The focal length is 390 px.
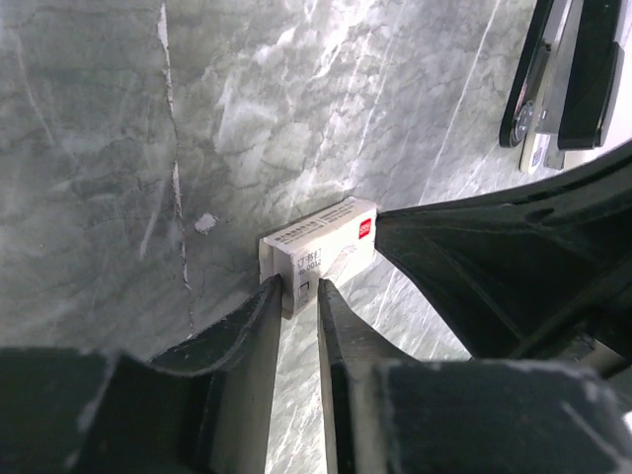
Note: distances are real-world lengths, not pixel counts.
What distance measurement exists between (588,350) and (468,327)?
49mm

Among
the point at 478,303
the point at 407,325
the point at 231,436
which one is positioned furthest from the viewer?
the point at 407,325

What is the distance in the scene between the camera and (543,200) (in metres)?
0.12

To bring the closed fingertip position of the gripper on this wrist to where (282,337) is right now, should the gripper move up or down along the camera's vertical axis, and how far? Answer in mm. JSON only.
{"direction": "down", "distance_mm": 27}

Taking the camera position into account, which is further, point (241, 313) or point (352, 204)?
point (352, 204)

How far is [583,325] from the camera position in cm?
10.8

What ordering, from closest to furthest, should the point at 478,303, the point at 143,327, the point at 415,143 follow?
the point at 143,327 < the point at 478,303 < the point at 415,143

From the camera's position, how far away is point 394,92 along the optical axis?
0.17 meters

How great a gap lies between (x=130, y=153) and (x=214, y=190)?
29 mm

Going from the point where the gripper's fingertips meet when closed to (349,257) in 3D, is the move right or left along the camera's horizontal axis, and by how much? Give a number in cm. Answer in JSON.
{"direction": "right", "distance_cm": 2.1}

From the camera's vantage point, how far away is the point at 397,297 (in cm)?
25.2

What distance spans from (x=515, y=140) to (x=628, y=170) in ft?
0.68

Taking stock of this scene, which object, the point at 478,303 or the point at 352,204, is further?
the point at 352,204

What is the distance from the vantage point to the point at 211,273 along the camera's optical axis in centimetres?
13.6

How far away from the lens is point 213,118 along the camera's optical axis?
0.12m

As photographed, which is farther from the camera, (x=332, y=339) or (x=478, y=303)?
(x=478, y=303)

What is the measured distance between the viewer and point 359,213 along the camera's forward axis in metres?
0.16

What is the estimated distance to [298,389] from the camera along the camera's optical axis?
8.06 inches

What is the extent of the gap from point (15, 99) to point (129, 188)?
31 millimetres

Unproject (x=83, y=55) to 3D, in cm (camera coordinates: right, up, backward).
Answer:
(-5.3, 4.2, -8.8)

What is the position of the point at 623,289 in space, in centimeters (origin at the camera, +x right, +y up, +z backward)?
(8.1, -1.3, -10.0)

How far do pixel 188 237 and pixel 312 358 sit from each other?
10.9 centimetres

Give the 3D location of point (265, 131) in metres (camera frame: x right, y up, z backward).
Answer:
(-0.017, 0.037, -0.131)

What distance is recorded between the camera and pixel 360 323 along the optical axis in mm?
98

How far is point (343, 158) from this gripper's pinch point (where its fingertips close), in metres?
0.06

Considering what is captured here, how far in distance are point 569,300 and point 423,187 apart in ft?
0.39

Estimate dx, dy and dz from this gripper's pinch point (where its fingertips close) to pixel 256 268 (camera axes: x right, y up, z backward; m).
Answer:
(-0.017, 0.007, -0.001)
